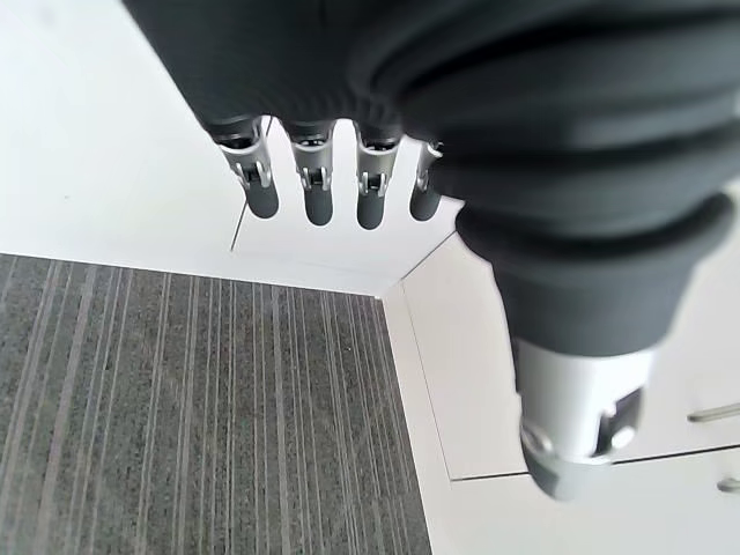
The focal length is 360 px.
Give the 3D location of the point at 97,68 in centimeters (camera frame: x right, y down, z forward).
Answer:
(-28.2, -23.3, 36.3)

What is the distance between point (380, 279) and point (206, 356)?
38.5 cm

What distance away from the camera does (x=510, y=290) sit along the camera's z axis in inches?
2.64

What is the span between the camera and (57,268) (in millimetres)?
591

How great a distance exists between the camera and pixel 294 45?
0.06m

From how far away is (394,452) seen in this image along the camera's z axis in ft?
2.35

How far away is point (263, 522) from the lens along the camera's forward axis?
0.55m

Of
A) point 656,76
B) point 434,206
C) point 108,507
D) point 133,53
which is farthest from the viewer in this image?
point 108,507

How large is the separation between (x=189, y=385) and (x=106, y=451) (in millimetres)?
135

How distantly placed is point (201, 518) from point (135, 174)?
1.605 feet

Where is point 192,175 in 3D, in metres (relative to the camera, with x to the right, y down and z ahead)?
(-0.252, -0.169, 0.496)

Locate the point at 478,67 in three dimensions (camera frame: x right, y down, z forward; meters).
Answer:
(0.013, -0.030, 0.046)

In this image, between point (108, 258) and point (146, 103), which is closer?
point (146, 103)

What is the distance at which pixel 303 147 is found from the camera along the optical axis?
146 millimetres

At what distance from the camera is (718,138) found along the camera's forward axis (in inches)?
1.71

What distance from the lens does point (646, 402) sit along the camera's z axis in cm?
39.2

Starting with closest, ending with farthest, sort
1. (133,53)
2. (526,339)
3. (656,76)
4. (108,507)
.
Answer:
(656,76) → (526,339) → (133,53) → (108,507)

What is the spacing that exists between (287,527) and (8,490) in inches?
14.25

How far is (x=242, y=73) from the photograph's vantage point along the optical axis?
7.2 cm

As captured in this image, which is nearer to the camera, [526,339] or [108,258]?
[526,339]

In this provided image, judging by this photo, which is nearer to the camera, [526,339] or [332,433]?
[526,339]

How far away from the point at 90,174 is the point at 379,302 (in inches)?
23.31

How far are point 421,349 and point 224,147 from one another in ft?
2.17
